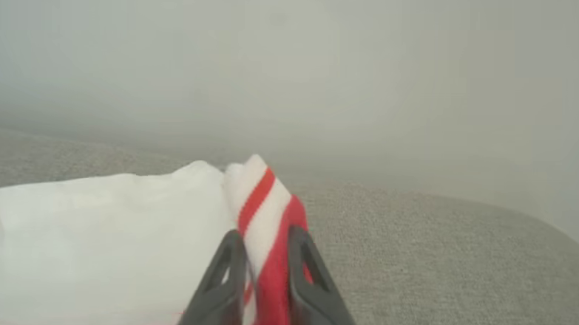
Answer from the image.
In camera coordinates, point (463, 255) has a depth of 18.6 cm.
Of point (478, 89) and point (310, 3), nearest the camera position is point (310, 3).
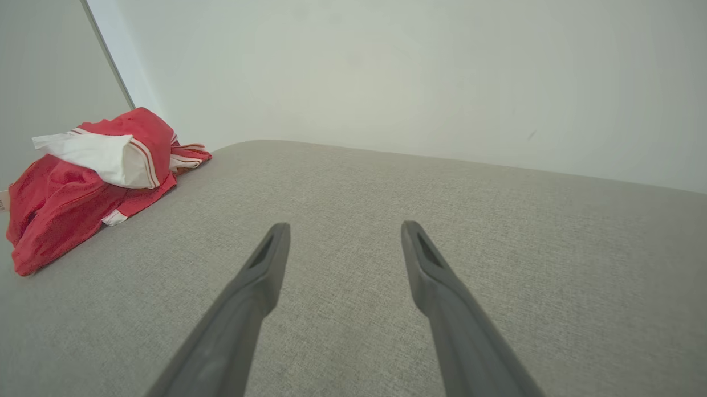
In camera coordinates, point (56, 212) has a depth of 30.8 cm.
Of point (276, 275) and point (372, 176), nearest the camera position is point (276, 275).
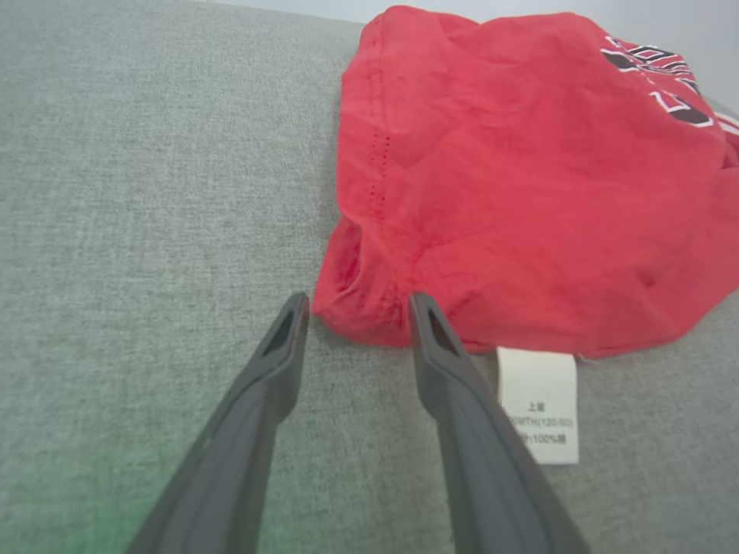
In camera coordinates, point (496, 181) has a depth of 16.5 cm.
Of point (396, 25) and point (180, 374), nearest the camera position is point (180, 374).
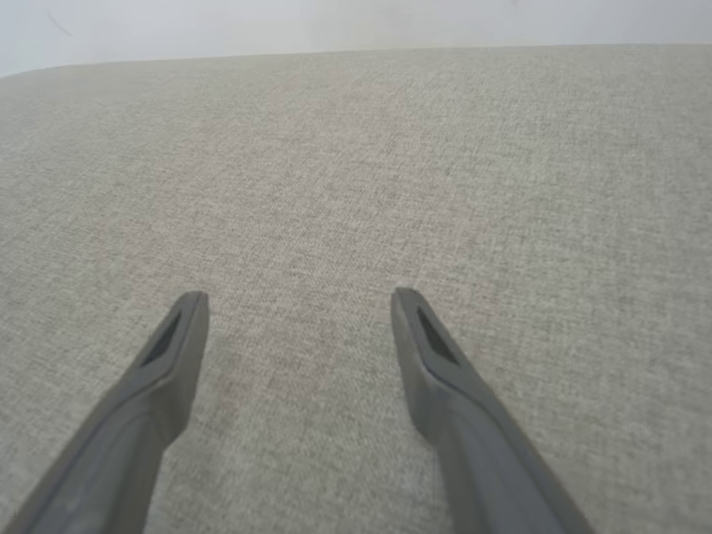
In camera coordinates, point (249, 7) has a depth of 49.9 cm.
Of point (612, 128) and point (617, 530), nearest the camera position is point (617, 530).
